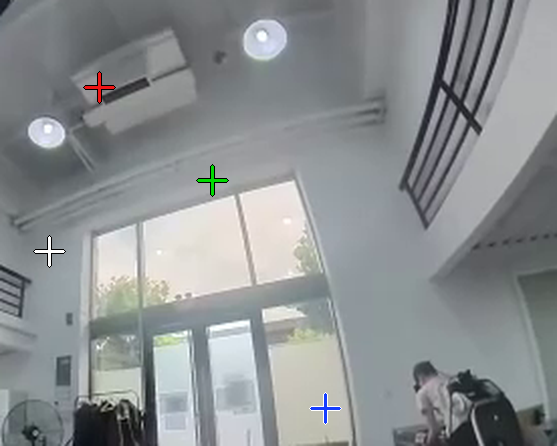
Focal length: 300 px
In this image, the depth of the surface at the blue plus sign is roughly 317 centimeters.
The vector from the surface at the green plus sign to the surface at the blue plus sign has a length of 348 centimeters.
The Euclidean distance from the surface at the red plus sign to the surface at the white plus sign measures 294 centimeters.
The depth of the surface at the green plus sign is 470 centimeters.
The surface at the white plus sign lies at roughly 428 centimeters from the camera.
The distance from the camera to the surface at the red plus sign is 328 centimeters.
